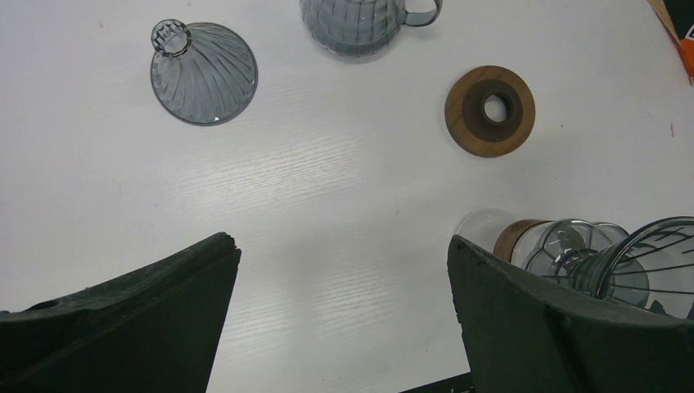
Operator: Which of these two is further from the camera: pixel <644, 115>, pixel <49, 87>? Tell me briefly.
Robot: Pixel <644, 115>, it's more distant.
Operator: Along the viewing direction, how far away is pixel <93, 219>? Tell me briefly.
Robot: About 362 mm.
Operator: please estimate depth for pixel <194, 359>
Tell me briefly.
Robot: Roughly 110 mm from the viewpoint.
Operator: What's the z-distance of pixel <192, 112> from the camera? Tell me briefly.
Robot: 367 mm.
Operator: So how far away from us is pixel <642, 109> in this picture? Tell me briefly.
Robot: 415 mm from the camera.
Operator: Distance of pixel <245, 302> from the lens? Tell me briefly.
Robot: Close to 375 mm.
